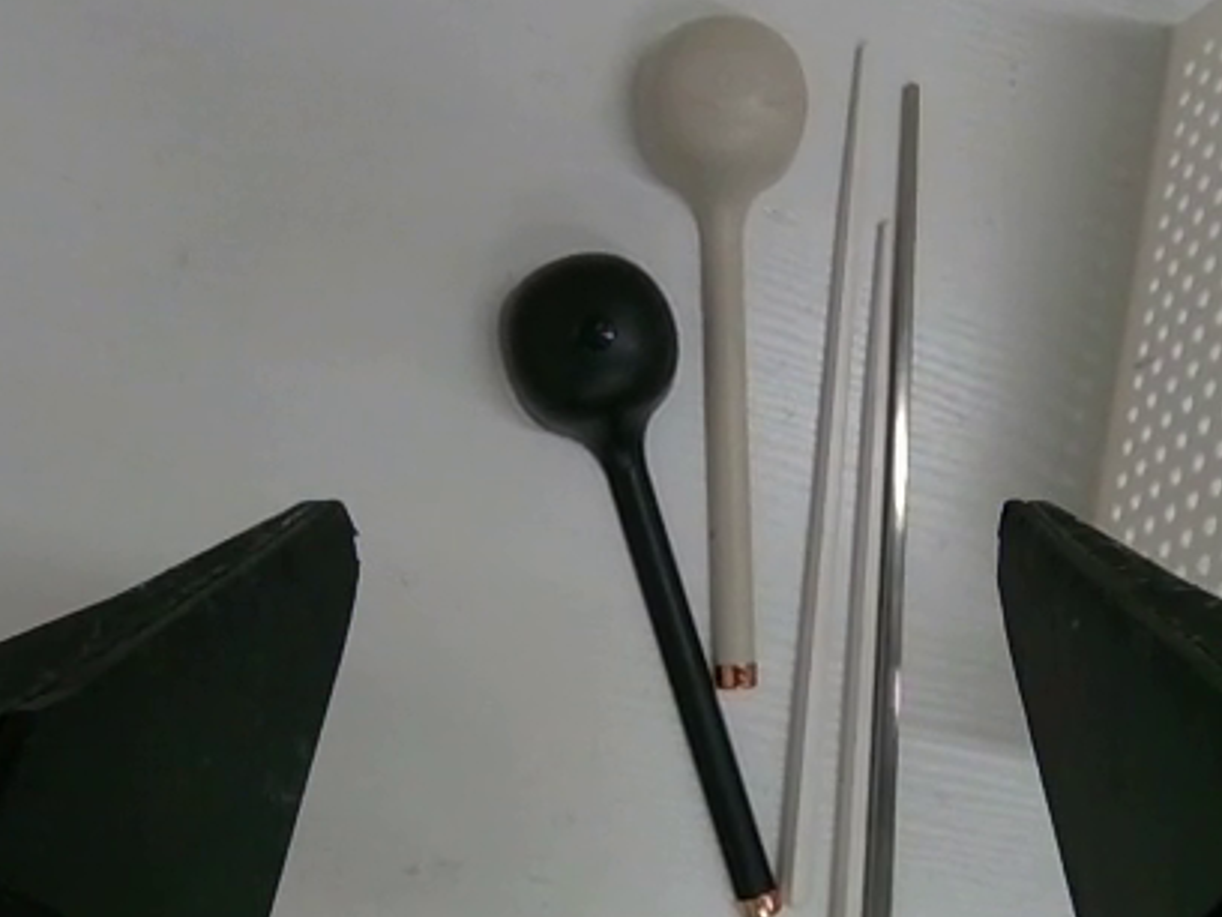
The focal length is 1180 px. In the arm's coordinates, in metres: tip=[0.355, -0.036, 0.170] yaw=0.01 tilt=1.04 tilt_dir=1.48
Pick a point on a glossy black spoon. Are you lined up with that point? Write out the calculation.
Glossy black spoon: at (648, 558)
Spot straight below the gripper: (593, 549)
Error right in the picture ≈ 0.014 m
Error up in the picture ≈ -0.002 m
Picture right, in the arm's axes = (cos(yaw), sin(yaw)) = (cos(0.01), sin(0.01)) = (1.000, 0.010)
Picture up, in the arm's axes = (-sin(yaw), cos(yaw)) = (-0.010, 1.000)
Move = error right × picture right + error up × picture up = 0.014 × (1.000, 0.010) + (-0.002) × (-0.010, 1.000) = (0.014, -0.002) m
New position = tip + move = (0.355, -0.036) + (0.014, -0.002) = (0.369, -0.038) m
Length of the move = √(0.014² + (-0.002)²) = 0.014 m
Lined up (within 0.02 m)? 0.014 < 0.02, so yes
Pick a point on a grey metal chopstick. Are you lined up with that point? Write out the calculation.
Grey metal chopstick: at (891, 534)
Spot straight below the gripper: (593, 549)
Error right in the picture ≈ 0.080 m
Error up in the picture ≈ 0.003 m
Picture right, in the arm's axes = (cos(yaw), sin(yaw)) = (cos(0.01), sin(0.01)) = (1.000, 0.010)
Picture up, in the arm's axes = (-sin(yaw), cos(yaw)) = (-0.010, 1.000)
Move = error right × picture right + error up × picture up = 0.080 × (1.000, 0.010) + 0.003 × (-0.010, 1.000) = (0.080, 0.004) m
New position = tip + move = (0.355, -0.036) + (0.080, 0.004) = (0.435, -0.032) m
Length of the move = √(0.080² + 0.004²) = 0.080 m
Lined up (within 0.02 m)? 0.080 ≥ 0.02, so no
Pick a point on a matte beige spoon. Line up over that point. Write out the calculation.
Matte beige spoon: at (726, 307)
Spot straight below the gripper: (593, 549)
Error right in the picture ≈ 0.035 m
Error up in the picture ≈ 0.064 m
Picture right, in the arm's axes = (cos(yaw), sin(yaw)) = (cos(0.01), sin(0.01)) = (1.000, 0.010)
Picture up, in the arm's axes = (-sin(yaw), cos(yaw)) = (-0.010, 1.000)
Move = error right × picture right + error up × picture up = 0.035 × (1.000, 0.010) + 0.064 × (-0.010, 1.000) = (0.034, 0.064) m
New position = tip + move = (0.355, -0.036) + (0.034, 0.064) = (0.389, 0.028) m
Length of the move = √(0.034² + 0.064²) = 0.072 m
Lined up to begin with (within 0.02 m)? 0.072 ≥ 0.02, so no
